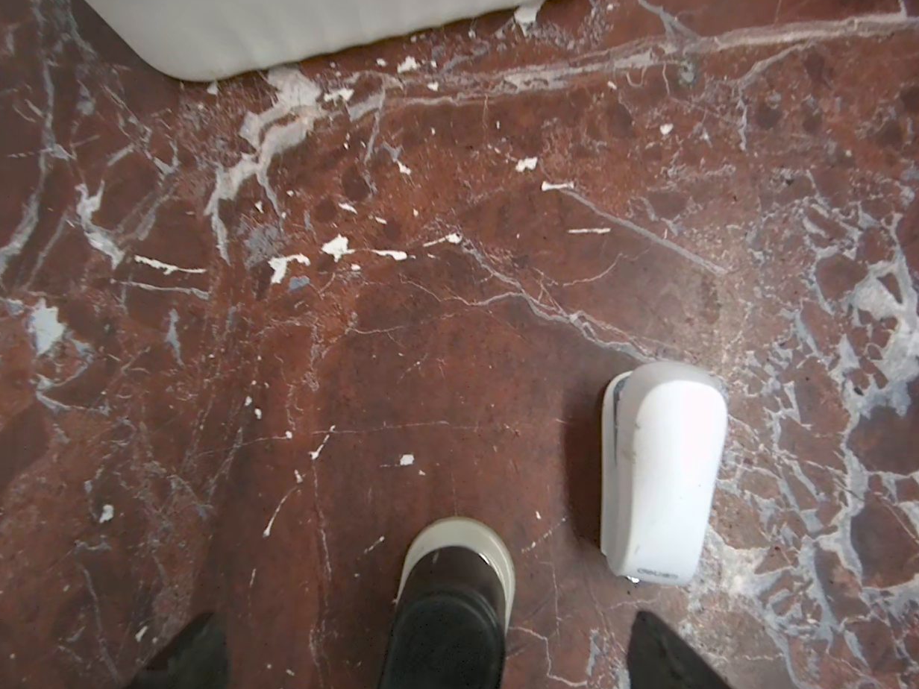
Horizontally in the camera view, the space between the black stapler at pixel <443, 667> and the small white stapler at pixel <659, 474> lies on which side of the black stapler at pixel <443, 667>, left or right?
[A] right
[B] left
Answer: [A] right
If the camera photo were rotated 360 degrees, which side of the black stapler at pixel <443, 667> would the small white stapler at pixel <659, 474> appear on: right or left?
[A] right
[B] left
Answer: [A] right
